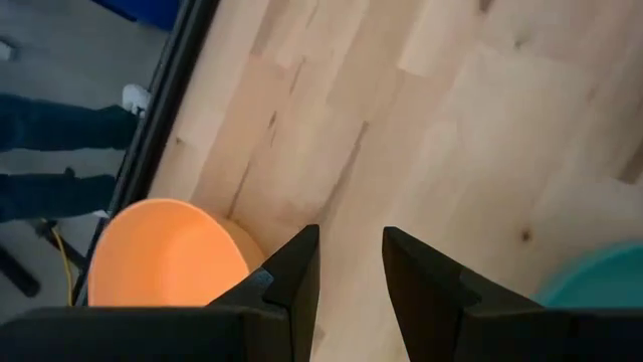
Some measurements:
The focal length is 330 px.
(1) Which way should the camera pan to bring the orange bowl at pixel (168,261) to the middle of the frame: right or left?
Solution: left
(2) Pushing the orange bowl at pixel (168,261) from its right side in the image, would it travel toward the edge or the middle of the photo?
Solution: the edge
